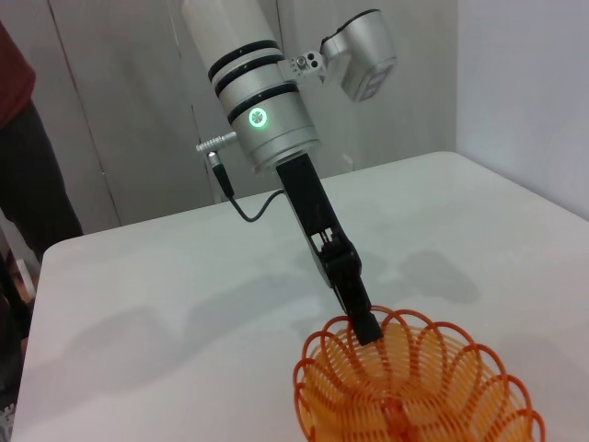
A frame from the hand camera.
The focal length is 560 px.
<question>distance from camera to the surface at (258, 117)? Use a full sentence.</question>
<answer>The camera depth at the surface at (258, 117) is 0.348 meters.</answer>
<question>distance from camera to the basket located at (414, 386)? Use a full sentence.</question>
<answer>The camera depth at the basket located at (414, 386) is 0.391 meters.</answer>
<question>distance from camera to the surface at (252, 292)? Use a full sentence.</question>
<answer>The camera depth at the surface at (252, 292) is 0.576 meters.</answer>
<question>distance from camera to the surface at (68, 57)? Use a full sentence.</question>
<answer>The camera depth at the surface at (68, 57) is 1.765 meters.</answer>
